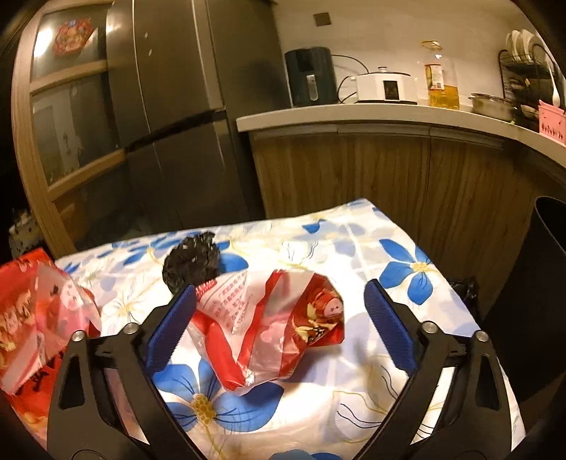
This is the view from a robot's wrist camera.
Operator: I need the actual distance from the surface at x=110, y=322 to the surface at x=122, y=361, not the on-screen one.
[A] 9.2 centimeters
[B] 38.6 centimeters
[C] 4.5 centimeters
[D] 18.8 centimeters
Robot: [D] 18.8 centimeters
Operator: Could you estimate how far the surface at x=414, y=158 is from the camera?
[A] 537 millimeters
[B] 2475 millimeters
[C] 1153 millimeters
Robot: [A] 537 millimeters
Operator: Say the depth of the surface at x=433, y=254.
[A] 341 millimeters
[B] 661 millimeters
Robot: [B] 661 millimeters
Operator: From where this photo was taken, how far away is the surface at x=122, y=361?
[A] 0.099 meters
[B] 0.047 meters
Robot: [B] 0.047 meters
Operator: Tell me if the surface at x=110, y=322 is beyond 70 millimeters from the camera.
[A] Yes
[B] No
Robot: [A] Yes
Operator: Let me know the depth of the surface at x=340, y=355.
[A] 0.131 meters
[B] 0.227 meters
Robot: [A] 0.131 meters
